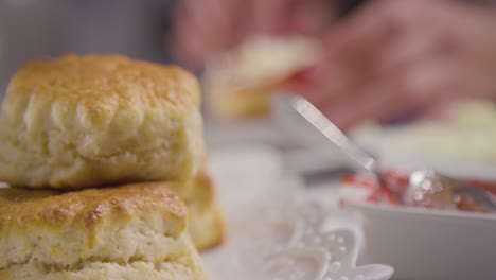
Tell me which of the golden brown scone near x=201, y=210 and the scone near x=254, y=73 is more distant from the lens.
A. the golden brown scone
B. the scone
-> B
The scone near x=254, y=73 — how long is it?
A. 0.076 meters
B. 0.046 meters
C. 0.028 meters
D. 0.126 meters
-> A
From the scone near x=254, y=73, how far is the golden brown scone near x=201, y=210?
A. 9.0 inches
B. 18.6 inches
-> A
